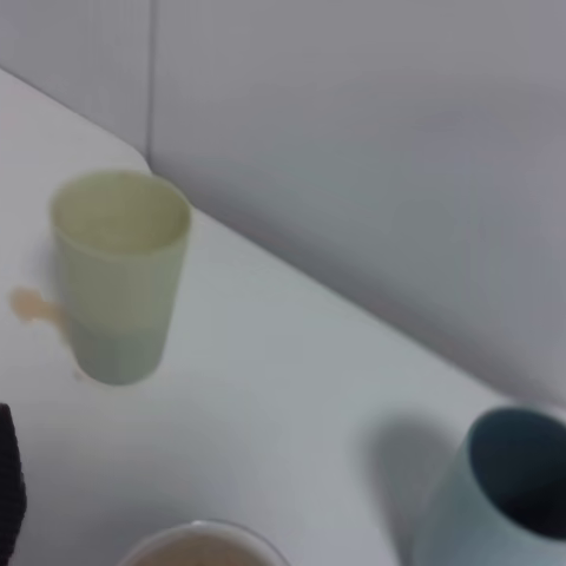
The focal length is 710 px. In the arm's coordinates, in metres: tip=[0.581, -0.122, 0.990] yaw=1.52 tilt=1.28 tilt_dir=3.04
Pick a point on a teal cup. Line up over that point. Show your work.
Teal cup: pixel (521, 495)
Going straight down, the gripper lands: below the picture
Offset right in the picture: about 0.134 m
Offset up in the picture: about 0.126 m
Picture right, in the arm's axes = (cos(yaw), sin(yaw)) = (cos(1.52), sin(1.52)) = (0.051, 0.999)
Picture up, in the arm's axes = (-sin(yaw), cos(yaw)) = (-0.999, 0.051)
Move = offset right * picture right + offset up * picture up = 0.134 * (0.051, 0.999) + 0.126 * (-0.999, 0.051) = (-0.119, 0.140) m
New position = tip + move = (0.581, -0.122) + (-0.119, 0.140) = (0.462, 0.018) m
Length of the move = sqrt((-0.119)^2 + 0.140^2) = 0.184 m
Lined up already (within 0.02 m)? 0.184 >= 0.02, so no
